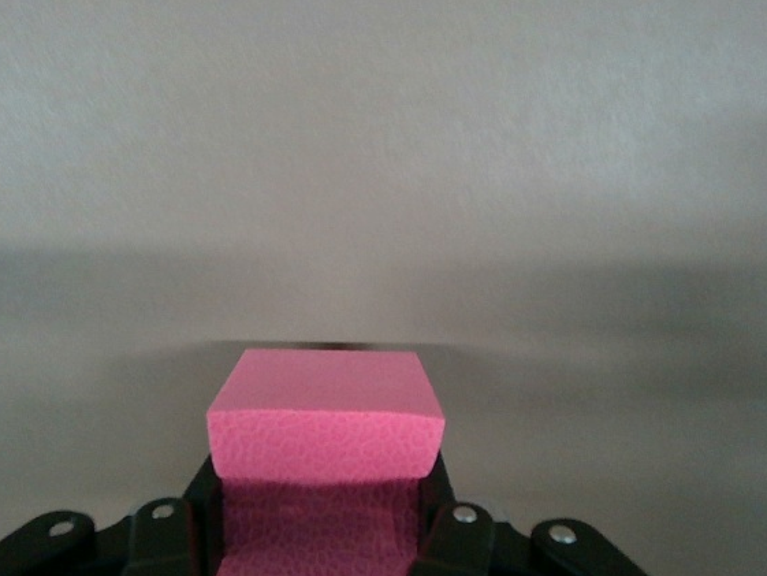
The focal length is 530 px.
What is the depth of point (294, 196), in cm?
20.8
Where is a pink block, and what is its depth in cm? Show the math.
Position in the image: (327, 437)
Endpoints: (222, 477), (421, 477)
Span in pixels = 421 - 222 = 199 px
Actual span ≈ 5.1 cm
Distance = focal length · actual span / span in pixels = 530 · 5.1 / 199 = 13.6 cm
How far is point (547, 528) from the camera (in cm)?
10.9
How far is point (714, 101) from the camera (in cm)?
21.1
